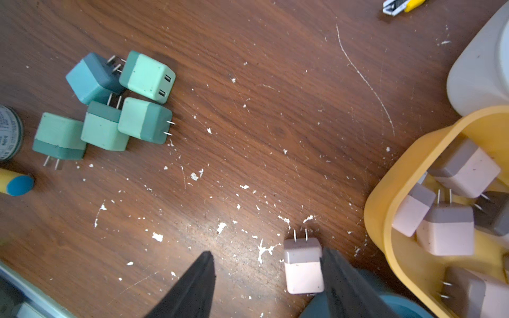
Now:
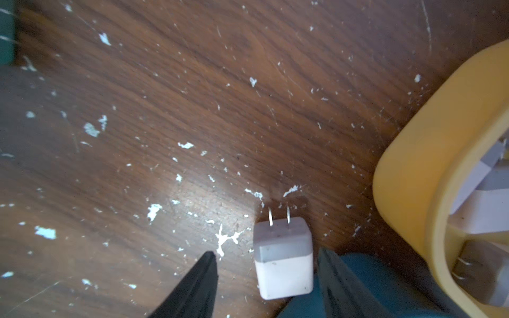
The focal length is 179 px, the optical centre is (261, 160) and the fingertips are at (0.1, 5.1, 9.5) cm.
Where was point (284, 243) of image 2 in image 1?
[303, 251]
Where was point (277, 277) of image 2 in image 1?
[299, 276]
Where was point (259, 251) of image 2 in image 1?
[287, 255]
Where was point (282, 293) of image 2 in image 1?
[302, 290]
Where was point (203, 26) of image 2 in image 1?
[259, 123]
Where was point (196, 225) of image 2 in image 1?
[245, 239]
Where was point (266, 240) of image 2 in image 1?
[291, 249]
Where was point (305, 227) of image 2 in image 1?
[317, 243]
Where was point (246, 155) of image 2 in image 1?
[279, 194]
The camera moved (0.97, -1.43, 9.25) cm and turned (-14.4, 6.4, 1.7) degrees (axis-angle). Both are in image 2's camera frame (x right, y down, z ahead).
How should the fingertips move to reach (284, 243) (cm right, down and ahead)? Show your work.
Match in image 1: (303, 251)
Lens distortion: small
Without the rotation = (303, 251) rotated by (14.4, -6.4, -1.7) degrees = (281, 198)
Disparity in y = 198 - 243 = -45 px
Pixels from centre = 198 - 160 = 38 px
Depth = (focal length × move down - pixels from centre × move ahead) / disparity = (179 × (-1.43) - 38 × 9.25) / (-45) = (-255.97 - 351.5) / (-45) = -607.47 / (-45) = 13.5 cm
Right of the camera ≈ 1.7 cm
Down from the camera ≈ 5.9 cm
From the fingertips = (right, down, depth) - fingertips = (1.7, 5.9, 13.5) - (0.1, 5.1, 9.5) = (1.6, 0.8, 4.0) cm
Would the fingertips close on that exact spot? no
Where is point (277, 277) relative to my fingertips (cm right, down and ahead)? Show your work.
Match in image 1: (299, 276)
Lens distortion: small
Without the rotation = (299, 276) rotated by (14.4, -6.4, -1.7) degrees = (278, 218)
Disparity in y = 218 - 277 = -59 px
Pixels from centre = 218 - 160 = 58 px
Depth = (focal length × move down - pixels from centre × move ahead) / disparity = (179 × (-1.43) - 58 × 9.25) / (-59) = (-255.97 - 536.5) / (-59) = -792.47 / (-59) = 13.4 cm
Right of the camera ≈ 1.2 cm
Down from the camera ≈ 8.2 cm
From the fingertips = (right, down, depth) - fingertips = (1.2, 8.2, 13.4) - (0.1, 5.1, 9.5) = (1.1, 3.1, 3.9) cm
Would the fingertips close on that exact spot? no
